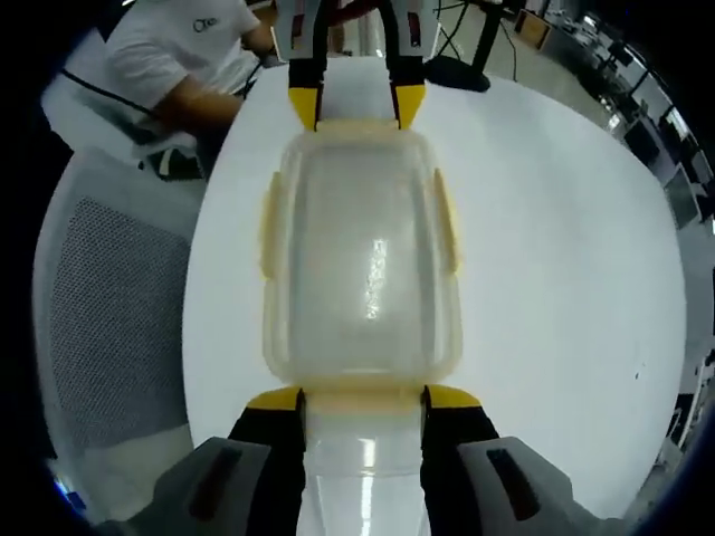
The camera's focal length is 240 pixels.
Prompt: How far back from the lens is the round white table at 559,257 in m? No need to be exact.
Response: Its depth is about 0.18 m.

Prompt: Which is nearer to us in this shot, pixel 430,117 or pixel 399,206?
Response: It's pixel 399,206.

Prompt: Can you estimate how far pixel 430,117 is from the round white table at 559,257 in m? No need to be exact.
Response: Straight line: 0.21 m.

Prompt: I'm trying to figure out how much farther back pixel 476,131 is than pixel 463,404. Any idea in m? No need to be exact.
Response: That's about 0.13 m.

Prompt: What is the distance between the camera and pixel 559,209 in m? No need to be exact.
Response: It's 0.19 m away.

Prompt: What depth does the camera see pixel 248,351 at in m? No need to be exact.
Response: Estimated at 0.17 m.

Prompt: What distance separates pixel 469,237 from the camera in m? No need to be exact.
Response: Estimated at 0.19 m.

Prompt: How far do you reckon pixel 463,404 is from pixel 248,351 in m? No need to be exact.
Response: Straight line: 0.16 m.

